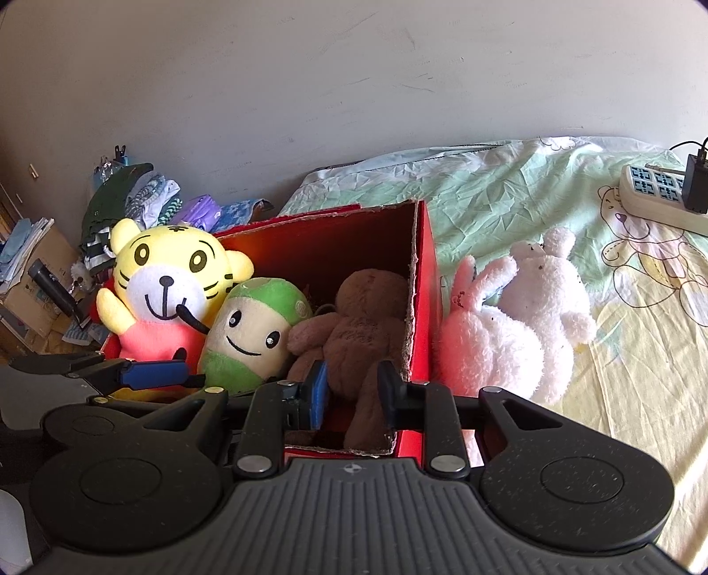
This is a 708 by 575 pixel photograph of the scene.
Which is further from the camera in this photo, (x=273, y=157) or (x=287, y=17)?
(x=273, y=157)

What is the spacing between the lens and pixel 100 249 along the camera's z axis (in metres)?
0.609

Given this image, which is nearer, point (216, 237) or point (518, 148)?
point (216, 237)

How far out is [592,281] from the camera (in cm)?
28.4

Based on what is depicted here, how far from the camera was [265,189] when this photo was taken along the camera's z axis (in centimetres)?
77.2

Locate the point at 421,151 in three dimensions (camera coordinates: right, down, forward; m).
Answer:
(0.123, -0.251, 0.565)

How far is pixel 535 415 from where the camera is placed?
0.238ft

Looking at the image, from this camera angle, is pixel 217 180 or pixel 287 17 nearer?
pixel 287 17

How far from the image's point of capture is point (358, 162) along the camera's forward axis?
0.611 meters

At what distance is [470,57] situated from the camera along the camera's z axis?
434 mm

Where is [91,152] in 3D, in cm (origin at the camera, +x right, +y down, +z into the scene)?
(-91.0, -47.1, 80.3)

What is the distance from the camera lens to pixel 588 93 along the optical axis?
1.304ft

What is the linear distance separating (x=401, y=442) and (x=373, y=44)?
1.950 ft

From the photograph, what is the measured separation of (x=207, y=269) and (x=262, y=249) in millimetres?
61

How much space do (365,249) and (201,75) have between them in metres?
0.625

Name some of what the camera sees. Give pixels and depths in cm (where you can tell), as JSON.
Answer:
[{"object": "red box", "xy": [423, 283], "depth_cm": 20.3}, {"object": "bed", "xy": [642, 376]}, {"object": "white plush", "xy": [549, 301], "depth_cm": 22.5}, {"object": "pink rabbit", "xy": [482, 341], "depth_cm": 18.4}]

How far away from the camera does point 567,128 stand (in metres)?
0.464

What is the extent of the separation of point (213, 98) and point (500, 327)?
73.6 centimetres
